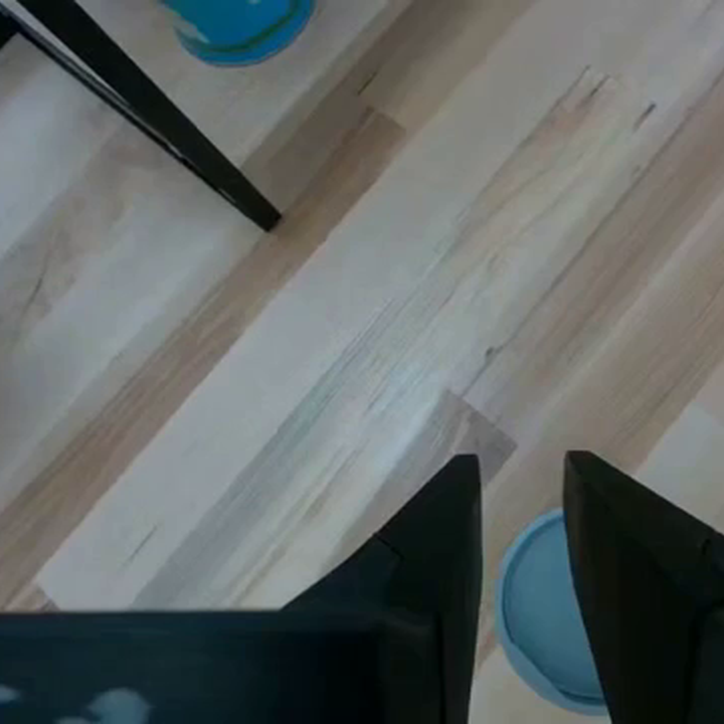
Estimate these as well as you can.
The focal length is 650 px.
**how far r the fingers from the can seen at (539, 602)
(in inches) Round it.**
Approximately 5 in.

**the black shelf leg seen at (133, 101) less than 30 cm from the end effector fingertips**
Yes.

